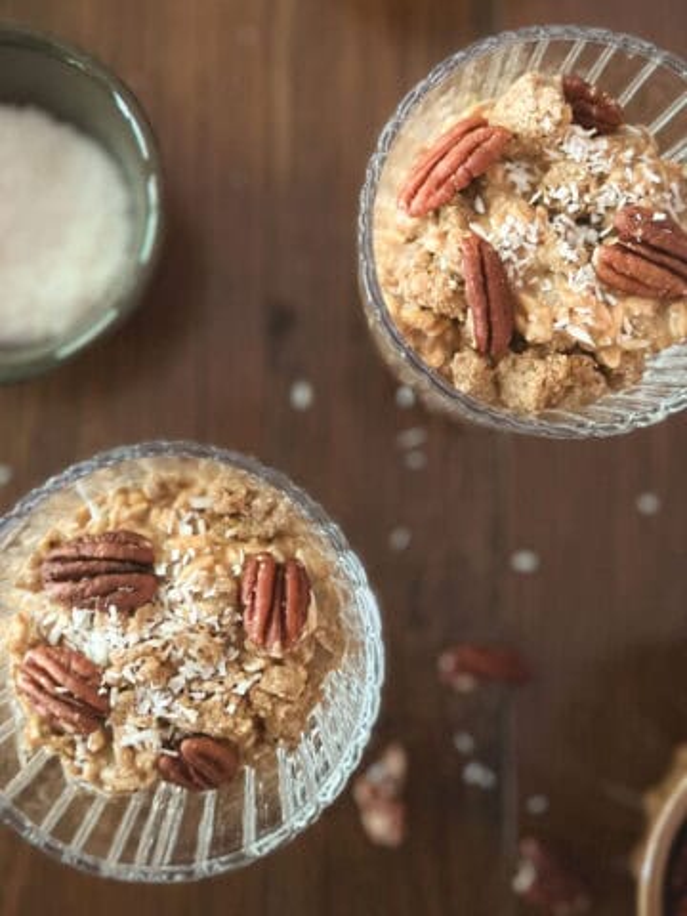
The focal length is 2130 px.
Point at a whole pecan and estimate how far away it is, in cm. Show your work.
Pixel: (487, 296)
Edge pixels: (474, 233), (499, 357)
Size in the image = √((499 − 474)² + (357 − 233)²) = 126 px
Real size ≈ 2.9 cm
Depth = focal length × real size ÷ size in the image = 2130 × 2.9 ÷ 126 = 49.0 cm
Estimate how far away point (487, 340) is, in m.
0.49
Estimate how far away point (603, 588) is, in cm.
55.6
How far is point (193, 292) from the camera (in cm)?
55.0
